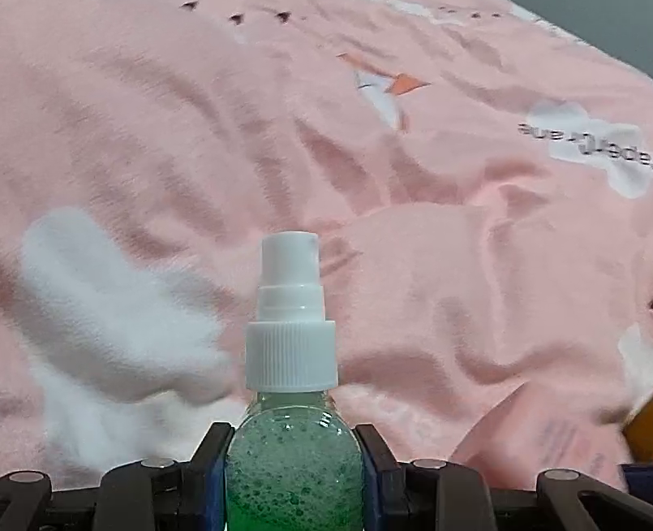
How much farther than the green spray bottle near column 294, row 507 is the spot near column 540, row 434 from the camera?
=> 4.4 cm
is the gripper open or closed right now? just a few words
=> partly open
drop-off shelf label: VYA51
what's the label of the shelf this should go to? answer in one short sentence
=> it should go to shelf VYA51.
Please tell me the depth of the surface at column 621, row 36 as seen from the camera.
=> 187.3 cm
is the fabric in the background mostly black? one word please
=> no
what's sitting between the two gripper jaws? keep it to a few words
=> a green spray bottle
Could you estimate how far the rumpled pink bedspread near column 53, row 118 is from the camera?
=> 17.0 cm
